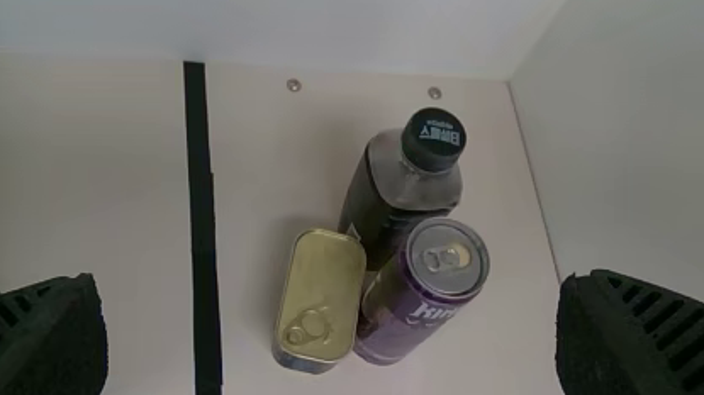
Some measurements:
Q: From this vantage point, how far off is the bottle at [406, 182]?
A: Looks like 44.7cm.
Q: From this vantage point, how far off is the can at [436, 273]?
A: Looks like 40.0cm.
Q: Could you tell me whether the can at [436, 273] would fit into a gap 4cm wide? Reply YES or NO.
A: NO.
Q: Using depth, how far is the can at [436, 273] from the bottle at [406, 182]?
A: I'd say 7.8cm.
